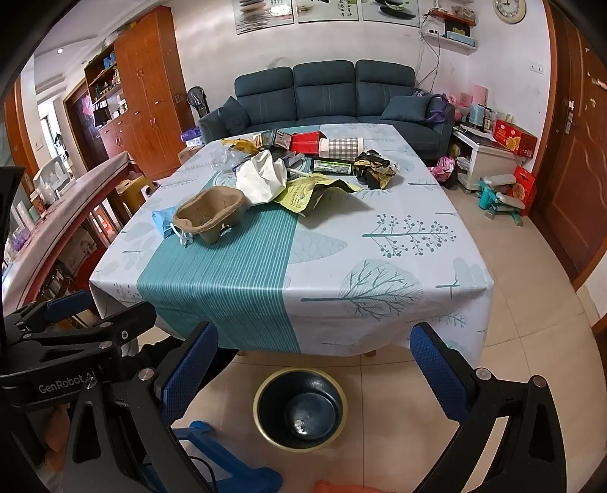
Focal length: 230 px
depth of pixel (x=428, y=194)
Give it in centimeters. 36.8 centimeters
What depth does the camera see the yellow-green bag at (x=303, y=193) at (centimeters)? 31.5 centimeters
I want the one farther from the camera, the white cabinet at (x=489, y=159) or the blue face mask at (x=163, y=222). the white cabinet
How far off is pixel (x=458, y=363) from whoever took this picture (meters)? 0.080 meters
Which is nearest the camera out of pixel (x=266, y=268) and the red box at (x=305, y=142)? pixel (x=266, y=268)
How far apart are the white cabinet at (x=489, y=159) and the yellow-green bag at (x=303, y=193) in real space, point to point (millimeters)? 2096 millimeters
